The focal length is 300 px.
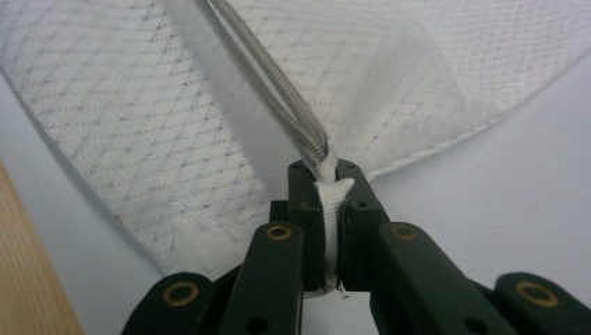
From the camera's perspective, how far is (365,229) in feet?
0.243

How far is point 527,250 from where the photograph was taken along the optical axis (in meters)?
0.139

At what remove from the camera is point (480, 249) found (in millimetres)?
137

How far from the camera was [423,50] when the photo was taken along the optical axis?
0.168 meters

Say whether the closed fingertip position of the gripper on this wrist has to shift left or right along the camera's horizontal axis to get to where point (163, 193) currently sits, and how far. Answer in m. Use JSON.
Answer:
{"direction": "left", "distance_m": 0.053}

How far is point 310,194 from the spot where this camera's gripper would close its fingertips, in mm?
31

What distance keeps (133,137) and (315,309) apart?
9.8cm

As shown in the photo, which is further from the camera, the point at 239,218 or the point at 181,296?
the point at 239,218

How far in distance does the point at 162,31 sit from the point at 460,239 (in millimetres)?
169

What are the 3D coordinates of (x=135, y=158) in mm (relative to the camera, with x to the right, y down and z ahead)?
(-56, -3, 106)

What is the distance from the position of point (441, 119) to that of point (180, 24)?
13.2cm

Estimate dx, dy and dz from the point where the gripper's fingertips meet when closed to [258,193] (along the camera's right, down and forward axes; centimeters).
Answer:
(-2.2, 0.3, -0.1)

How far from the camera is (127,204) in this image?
0.321ft

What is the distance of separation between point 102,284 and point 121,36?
0.352 ft

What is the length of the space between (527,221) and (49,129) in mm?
206

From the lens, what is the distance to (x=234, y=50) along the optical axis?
125 mm

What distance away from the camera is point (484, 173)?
0.490 feet

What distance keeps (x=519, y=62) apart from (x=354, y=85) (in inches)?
4.19

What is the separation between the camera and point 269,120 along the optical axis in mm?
122

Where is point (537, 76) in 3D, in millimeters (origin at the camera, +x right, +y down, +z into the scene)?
(138, -52, 171)

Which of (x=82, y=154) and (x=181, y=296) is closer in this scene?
(x=181, y=296)

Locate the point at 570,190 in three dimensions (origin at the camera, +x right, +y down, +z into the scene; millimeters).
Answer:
(138, 12, 151)

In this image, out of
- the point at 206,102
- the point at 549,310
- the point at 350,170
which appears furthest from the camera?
the point at 206,102

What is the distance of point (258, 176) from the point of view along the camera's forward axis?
11.5 centimetres

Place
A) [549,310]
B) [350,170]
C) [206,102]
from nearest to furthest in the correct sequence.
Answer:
1. [549,310]
2. [350,170]
3. [206,102]

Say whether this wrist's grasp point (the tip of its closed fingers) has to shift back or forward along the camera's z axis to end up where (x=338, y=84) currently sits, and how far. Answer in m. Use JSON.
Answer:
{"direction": "forward", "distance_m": 0.034}

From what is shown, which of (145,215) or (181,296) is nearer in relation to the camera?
(181,296)
